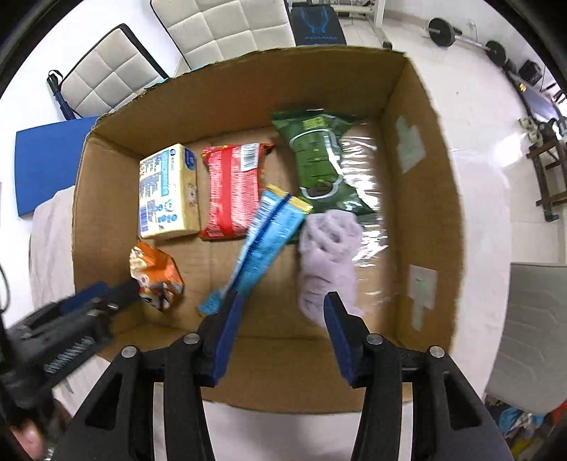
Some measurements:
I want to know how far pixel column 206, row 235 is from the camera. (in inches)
8.7 inches from the camera.

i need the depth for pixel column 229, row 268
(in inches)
8.8 inches, roughly.

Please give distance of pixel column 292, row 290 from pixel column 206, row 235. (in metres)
Approximately 0.106 metres.

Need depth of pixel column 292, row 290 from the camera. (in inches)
Around 8.4 inches.

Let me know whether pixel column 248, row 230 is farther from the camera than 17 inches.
Nope

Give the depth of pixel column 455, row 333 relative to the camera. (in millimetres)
Somewhere near 100 millimetres.

